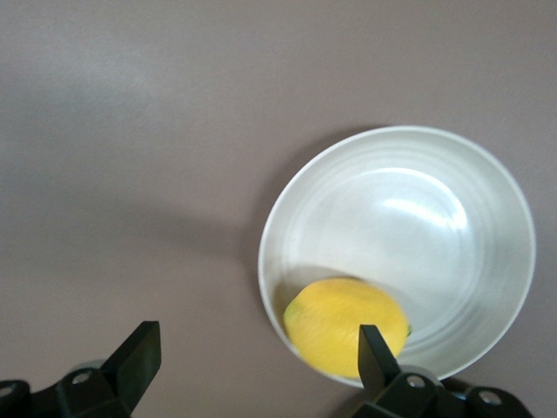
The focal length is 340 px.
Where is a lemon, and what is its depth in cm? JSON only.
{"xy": [345, 325], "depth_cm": 21.3}
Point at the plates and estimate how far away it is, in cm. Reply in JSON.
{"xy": [487, 208], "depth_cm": 24.8}
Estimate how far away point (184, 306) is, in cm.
27.5
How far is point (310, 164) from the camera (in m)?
0.23
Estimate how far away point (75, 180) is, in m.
0.26
